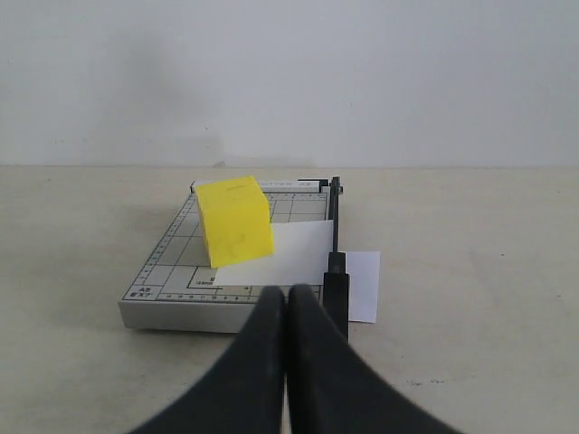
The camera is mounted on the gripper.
What's the spatial distance between the spot at column 451, row 391 and the spot at column 559, row 293?
A) 169 millimetres
B) 105 millimetres
A) 169 millimetres
Compare the depth of the spot at column 559, row 293 and the spot at column 367, row 139; which is closer to the camera?
A) the spot at column 367, row 139
B) the spot at column 559, row 293
B) the spot at column 559, row 293
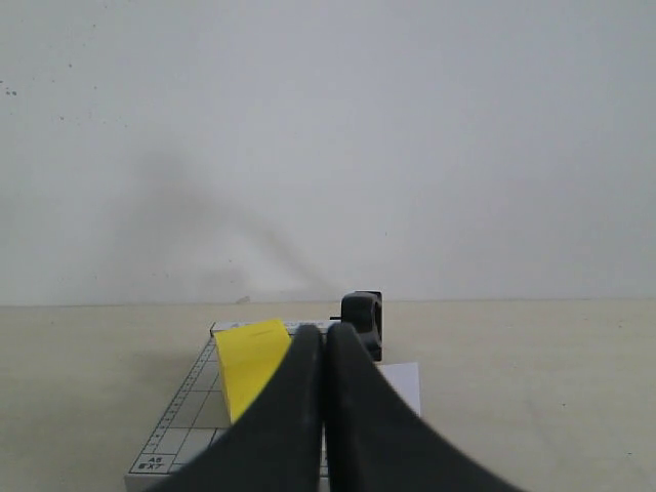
What's the spatial distance between the spot at column 602, row 156 and the spot at column 587, row 249?
A) 79 millimetres
B) 122 millimetres
C) 51 millimetres
B) 122 millimetres
Compare the depth of the spot at column 587, row 249 and the spot at column 190, row 428; which is closer to the camera?
A) the spot at column 190, row 428
B) the spot at column 587, row 249
A) the spot at column 190, row 428
